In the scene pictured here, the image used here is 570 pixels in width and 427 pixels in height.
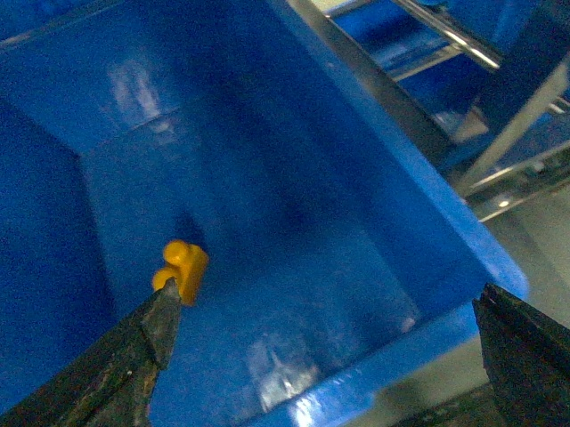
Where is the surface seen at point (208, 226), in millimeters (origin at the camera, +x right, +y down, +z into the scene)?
(-109, 7, 458)

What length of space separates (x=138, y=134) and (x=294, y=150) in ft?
0.807

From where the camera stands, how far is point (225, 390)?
14.41 inches

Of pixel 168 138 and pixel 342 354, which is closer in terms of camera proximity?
pixel 342 354

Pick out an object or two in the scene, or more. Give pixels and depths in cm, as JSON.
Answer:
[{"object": "crate floor", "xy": [294, 268], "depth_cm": 41.0}, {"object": "yellow block", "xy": [183, 269], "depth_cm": 38.7}]

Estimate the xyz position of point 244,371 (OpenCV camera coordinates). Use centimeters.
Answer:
(-5.2, 15.6, 37.1)

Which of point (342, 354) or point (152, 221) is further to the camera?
point (152, 221)

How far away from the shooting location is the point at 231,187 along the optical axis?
47.8 centimetres

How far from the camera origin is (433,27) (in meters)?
0.658

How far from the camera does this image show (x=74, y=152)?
1.742ft

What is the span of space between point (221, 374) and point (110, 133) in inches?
15.30

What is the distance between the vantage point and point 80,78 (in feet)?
1.495

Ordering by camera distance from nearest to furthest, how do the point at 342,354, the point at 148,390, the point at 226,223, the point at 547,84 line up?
the point at 148,390 < the point at 547,84 < the point at 342,354 < the point at 226,223

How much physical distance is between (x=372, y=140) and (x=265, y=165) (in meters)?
0.222

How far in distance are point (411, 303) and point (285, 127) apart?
0.285 meters

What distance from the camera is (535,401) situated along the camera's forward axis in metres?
0.076

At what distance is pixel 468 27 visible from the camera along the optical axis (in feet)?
1.901

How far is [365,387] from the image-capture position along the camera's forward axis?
200mm
